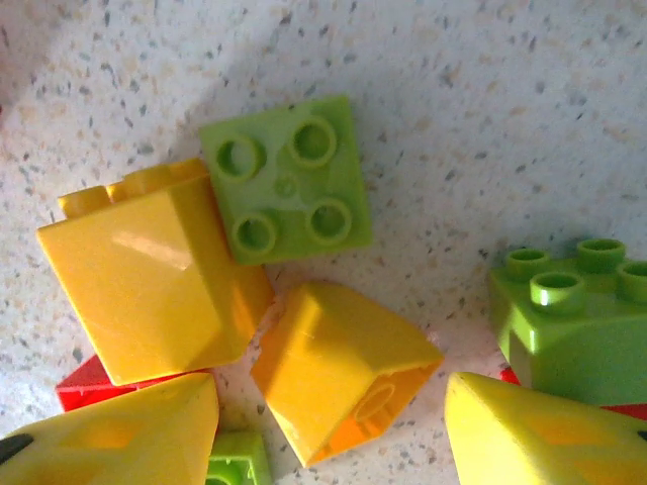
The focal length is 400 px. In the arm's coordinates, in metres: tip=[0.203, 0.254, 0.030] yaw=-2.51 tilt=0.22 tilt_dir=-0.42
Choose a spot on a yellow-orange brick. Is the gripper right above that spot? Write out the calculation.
Yellow-orange brick: at (340, 369)
Spot straight below the gripper: (330, 393)
Error right in the image ~ 0.003 m
Error up in the image ~ 0.009 m
Image right, in the arm's axes = (cos(yaw), sin(yaw)) = (cos(-2.51), sin(-2.51)) = (-0.807, -0.590)
Image up, in the arm's axes = (-sin(yaw), cos(yaw)) = (0.590, -0.807)
Move = error right * image right + error up * image up = 0.003 * (-0.807, -0.590) + 0.009 * (0.590, -0.807) = (0.003, -0.009) m
New position = tip + move = (0.203, 0.254) + (0.003, -0.009) = (0.206, 0.245) m
Length of the move = sqrt(0.003**2 + (-0.009)**2) = 0.009 m
Lined up (within 0.02 m)? 0.009 < 0.02, so yes
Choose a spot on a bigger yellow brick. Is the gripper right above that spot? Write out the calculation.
Bigger yellow brick: at (152, 273)
Spot straight below the gripper: (330, 393)
Error right in the image ~ -0.034 m
Error up in the image ~ 0.033 m
Image right, in the arm's axes = (cos(yaw), sin(yaw)) = (cos(-2.51), sin(-2.51)) = (-0.807, -0.590)
Image up, in the arm's axes = (-sin(yaw), cos(yaw)) = (0.590, -0.807)
Move = error right * image right + error up * image up = -0.034 * (-0.807, -0.590) + 0.033 * (0.590, -0.807) = (0.047, -0.007) m
New position = tip + move = (0.203, 0.254) + (0.047, -0.007) = (0.250, 0.247) m
Length of the move = sqrt(0.047**2 + (-0.007)**2) = 0.048 m
Lined up (within 0.02 m)? 0.048 >= 0.02, so no
